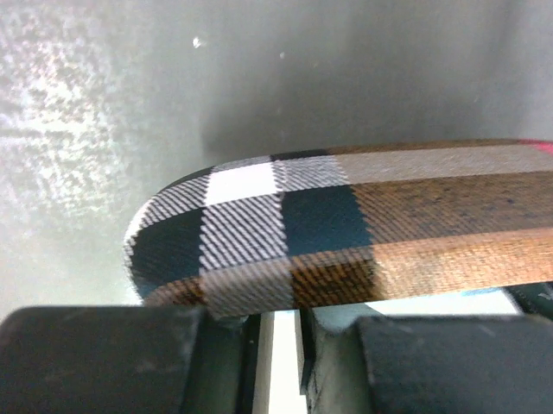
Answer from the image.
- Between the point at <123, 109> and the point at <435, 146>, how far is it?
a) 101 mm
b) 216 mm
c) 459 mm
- a
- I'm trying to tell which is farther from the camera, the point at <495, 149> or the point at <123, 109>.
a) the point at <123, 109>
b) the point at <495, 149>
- a
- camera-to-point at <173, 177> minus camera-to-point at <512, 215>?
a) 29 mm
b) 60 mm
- b
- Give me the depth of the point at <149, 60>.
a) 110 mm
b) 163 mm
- a
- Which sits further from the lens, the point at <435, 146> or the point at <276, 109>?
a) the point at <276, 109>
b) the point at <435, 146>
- a
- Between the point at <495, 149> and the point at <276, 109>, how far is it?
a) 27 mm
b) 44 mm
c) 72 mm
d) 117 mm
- c
